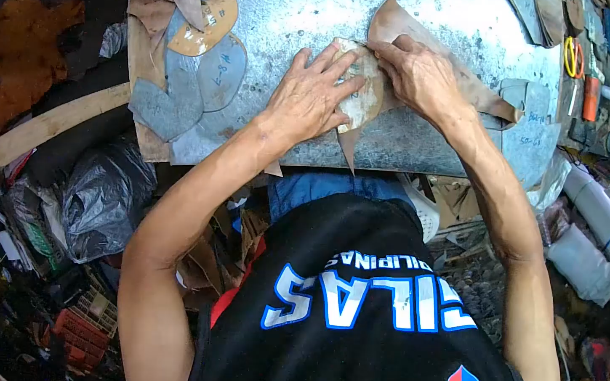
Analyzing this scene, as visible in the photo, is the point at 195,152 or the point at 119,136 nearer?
the point at 195,152

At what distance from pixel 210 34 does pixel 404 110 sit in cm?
32.7

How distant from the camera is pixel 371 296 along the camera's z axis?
0.779 ft

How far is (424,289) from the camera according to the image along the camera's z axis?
23.2 cm

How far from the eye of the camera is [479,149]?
0.250m

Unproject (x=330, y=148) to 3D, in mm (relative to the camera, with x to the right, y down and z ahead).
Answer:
(42, -67, 413)

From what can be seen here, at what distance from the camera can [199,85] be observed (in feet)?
1.178

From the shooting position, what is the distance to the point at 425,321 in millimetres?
205

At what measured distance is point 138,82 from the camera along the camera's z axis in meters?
0.356

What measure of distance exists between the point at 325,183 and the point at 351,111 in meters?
0.174

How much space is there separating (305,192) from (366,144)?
0.527 ft

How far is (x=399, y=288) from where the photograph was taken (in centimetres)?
24.2

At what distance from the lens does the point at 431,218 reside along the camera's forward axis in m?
0.828

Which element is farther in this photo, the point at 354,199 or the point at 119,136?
the point at 119,136

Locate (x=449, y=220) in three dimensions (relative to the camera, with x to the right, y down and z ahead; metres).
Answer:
(0.916, 0.189, 1.454)

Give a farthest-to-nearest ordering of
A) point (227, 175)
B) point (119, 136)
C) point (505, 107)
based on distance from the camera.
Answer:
point (119, 136), point (505, 107), point (227, 175)

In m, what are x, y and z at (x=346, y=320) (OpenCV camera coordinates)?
(0.038, 0.120, 0.216)

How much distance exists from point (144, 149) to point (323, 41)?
0.369m

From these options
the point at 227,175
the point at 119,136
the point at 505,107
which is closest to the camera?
the point at 227,175

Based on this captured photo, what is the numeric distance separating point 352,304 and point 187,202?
20.3cm

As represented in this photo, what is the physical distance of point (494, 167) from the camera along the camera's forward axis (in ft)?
0.813

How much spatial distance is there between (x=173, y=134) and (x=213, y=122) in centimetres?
7.6
